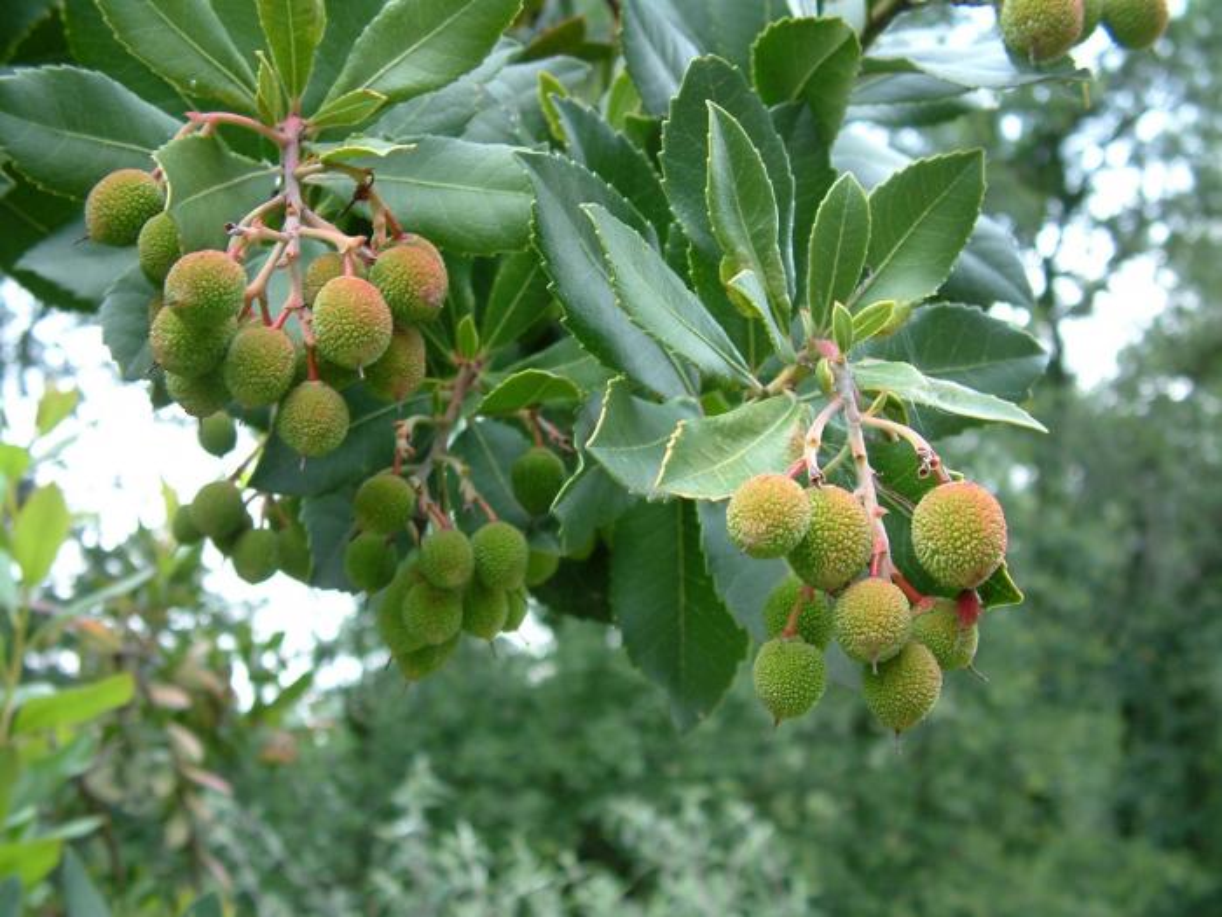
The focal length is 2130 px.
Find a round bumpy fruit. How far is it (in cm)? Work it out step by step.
Pixel: (959, 535)
Edges: (955, 481), (964, 587)
Size in pixels = √((964 − 955)² + (587 − 481)²) = 106 px
True size ≈ 1.7 cm
Depth = focal length × true size ÷ size in pixels = 2130 × 1.7 ÷ 106 = 34.2 cm
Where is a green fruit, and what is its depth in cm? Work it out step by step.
Pixel: (833, 540)
Edges: (823, 589), (844, 489)
Size in pixels = √((844 − 823)² + (589 − 489)²) = 102 px
True size ≈ 1.7 cm
Depth = focal length × true size ÷ size in pixels = 2130 × 1.7 ÷ 102 = 35.5 cm
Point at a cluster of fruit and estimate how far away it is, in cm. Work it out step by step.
Pixel: (870, 598)
Edges: (730, 535), (978, 605)
Size in pixels = √((978 − 730)² + (605 − 535)²) = 258 px
True size ≈ 4.2 cm
Depth = focal length × true size ÷ size in pixels = 2130 × 4.2 ÷ 258 = 34.7 cm
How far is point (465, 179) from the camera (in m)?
0.398
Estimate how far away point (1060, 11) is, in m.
0.447
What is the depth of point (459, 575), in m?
0.412
